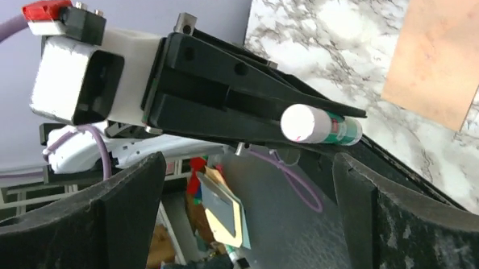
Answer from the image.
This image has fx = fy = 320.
### pointing line of jaws within 4 centimetres of the white glue cap
a) Yes b) No
a

### hmm, the envelope at pixel 456,16... left of my hand or right?
a) right b) left
a

### 10 centimetres forward along the gripper axis — would that still leave it short of the envelope at pixel 456,16?
a) Yes b) No
a

